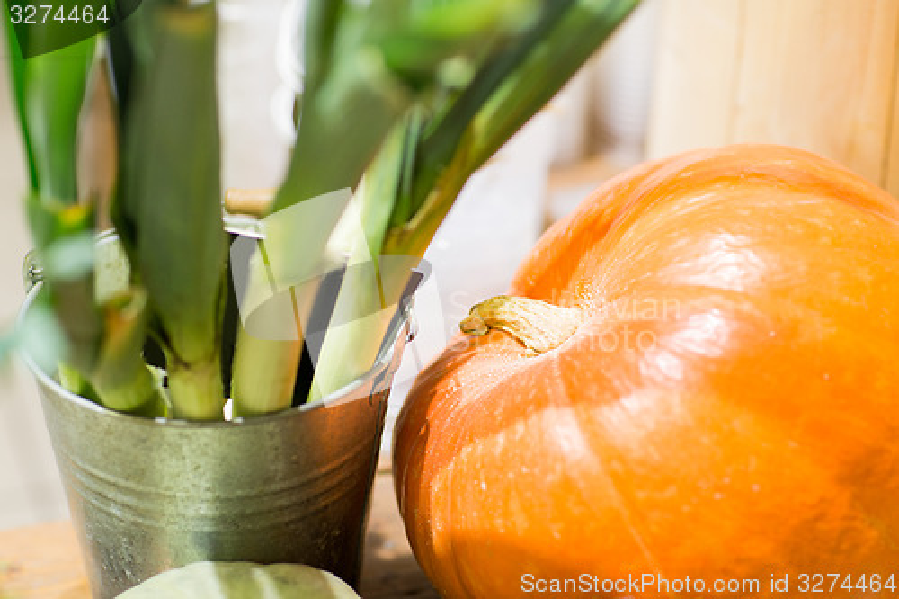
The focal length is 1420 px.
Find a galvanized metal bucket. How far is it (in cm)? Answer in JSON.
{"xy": [222, 479], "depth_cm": 64.4}
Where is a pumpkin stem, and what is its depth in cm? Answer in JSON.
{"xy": [524, 321], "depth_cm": 70.7}
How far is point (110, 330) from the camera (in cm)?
56.8
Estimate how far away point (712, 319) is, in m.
0.633
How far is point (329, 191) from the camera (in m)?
0.543
